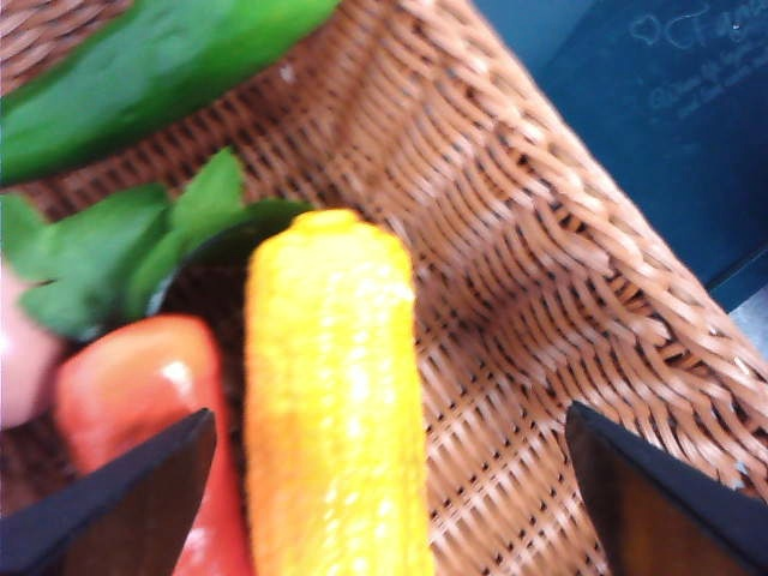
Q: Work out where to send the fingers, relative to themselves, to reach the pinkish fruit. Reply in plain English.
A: The fingertips need to go 0.096 m left, 0.002 m up and 0.017 m forward.
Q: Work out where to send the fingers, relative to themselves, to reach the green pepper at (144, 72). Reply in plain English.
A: The fingertips need to go 0.069 m left, 0.074 m up and 0.055 m forward.
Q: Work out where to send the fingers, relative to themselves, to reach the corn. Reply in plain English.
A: The fingertips need to go 0.014 m left, 0.001 m up and 0.003 m forward.
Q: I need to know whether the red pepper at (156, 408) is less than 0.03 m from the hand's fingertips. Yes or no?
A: No
